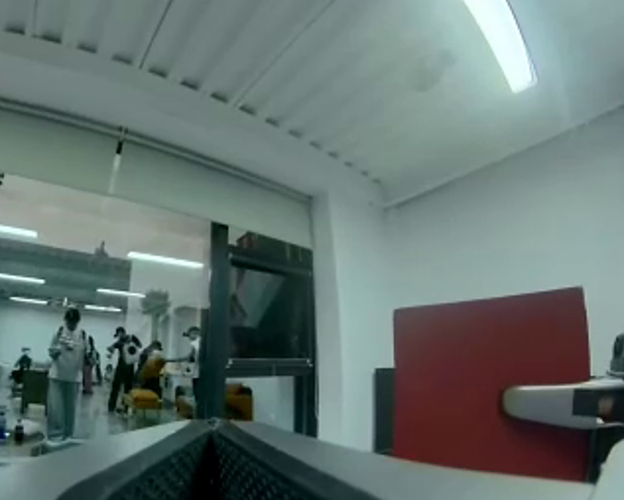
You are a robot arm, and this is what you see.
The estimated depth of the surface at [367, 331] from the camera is 2.84 metres.
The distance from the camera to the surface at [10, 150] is 1.19 metres.
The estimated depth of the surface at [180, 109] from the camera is 1.91 metres.
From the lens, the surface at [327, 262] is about 2.81 metres away.
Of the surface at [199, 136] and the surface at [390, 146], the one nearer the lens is the surface at [199, 136].
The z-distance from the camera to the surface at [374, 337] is 2.91 metres.
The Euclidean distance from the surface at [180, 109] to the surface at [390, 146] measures 2.06 metres.
